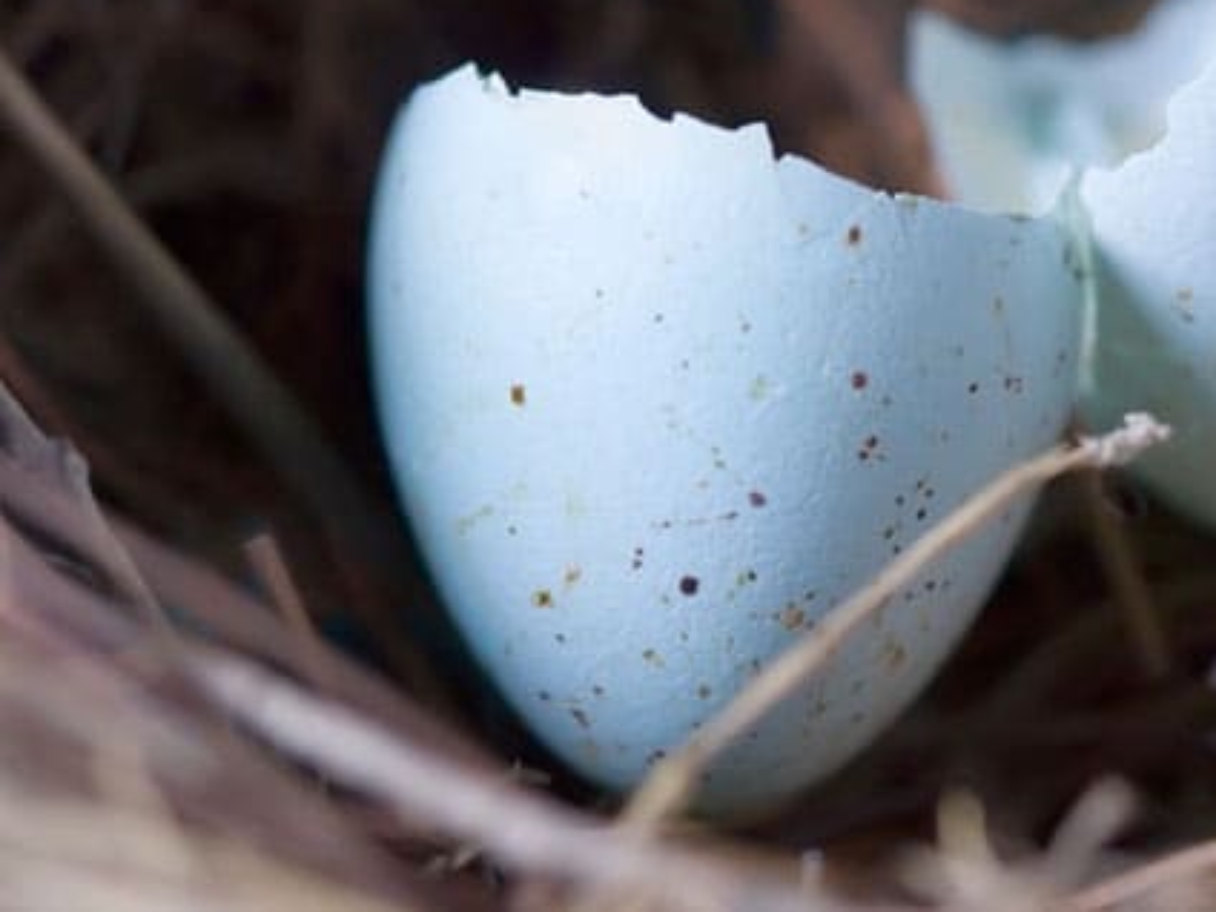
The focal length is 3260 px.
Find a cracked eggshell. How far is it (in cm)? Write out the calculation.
Location: (695, 417)
Opposite edges: (385, 164), (959, 629)
Size in pixels = √((959 − 385)² + (629 − 164)²) = 739 px
True size ≈ 2.2 cm
Depth = focal length × true size / size in pixels = 3260 × 2.2 / 739 = 9.7 cm
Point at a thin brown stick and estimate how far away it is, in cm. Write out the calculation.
Location: (861, 609)
Opposite edges: (620, 815), (1142, 414)
Size in pixels = √((1142 − 620)² + (815 − 414)²) = 658 px
True size ≈ 1.8 cm
Depth = focal length × true size / size in pixels = 3260 × 1.8 / 658 = 8.9 cm
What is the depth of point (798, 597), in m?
0.097
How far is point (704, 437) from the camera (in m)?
0.094
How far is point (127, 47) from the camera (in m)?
0.116
